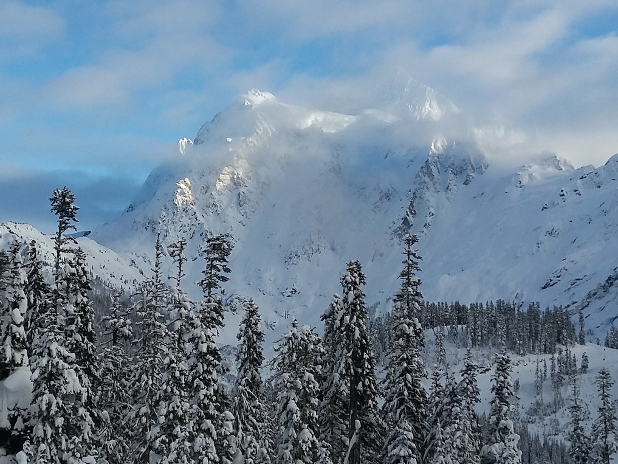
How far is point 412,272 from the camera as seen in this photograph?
4540 centimetres

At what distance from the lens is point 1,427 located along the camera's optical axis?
34.8 m

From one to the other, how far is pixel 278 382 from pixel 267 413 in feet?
26.0

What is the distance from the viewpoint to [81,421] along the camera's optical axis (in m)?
36.4

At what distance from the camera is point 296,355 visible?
144ft

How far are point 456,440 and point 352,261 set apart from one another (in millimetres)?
11620

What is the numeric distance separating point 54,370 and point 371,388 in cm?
1588

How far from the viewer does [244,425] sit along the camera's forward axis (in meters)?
45.0

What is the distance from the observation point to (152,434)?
133ft

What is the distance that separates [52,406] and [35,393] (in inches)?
39.0

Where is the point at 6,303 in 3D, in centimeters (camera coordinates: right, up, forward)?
(-1287, -306, 3482)

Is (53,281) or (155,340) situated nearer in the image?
(53,281)

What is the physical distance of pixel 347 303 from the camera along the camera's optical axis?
41922 millimetres

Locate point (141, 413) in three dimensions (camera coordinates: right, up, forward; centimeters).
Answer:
(-859, -931, 4245)

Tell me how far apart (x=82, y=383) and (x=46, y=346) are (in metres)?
3.27

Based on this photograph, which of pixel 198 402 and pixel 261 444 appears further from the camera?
pixel 261 444

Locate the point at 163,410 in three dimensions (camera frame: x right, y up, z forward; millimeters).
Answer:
(-6962, -8503, 39504)

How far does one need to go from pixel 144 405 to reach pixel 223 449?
470 centimetres

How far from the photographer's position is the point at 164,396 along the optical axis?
40.2 m

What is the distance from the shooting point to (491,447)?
4991cm
